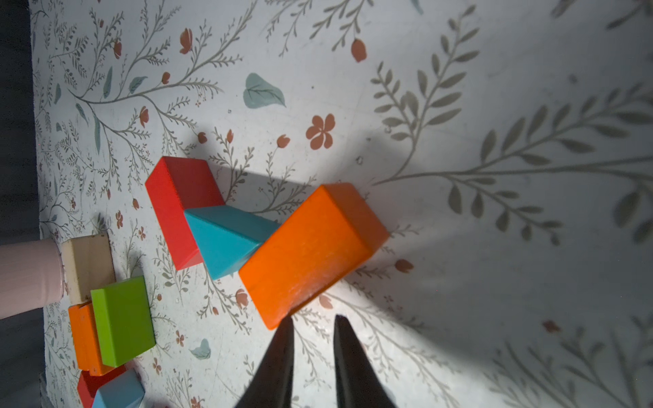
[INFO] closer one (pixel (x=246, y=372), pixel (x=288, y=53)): pixel (x=288, y=53)
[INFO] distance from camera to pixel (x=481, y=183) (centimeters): 8.3
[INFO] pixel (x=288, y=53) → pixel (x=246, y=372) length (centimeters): 18.3
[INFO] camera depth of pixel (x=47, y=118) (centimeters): 32.1
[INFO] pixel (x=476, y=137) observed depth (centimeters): 8.3
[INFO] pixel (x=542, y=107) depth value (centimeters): 7.4
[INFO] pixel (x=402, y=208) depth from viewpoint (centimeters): 9.7
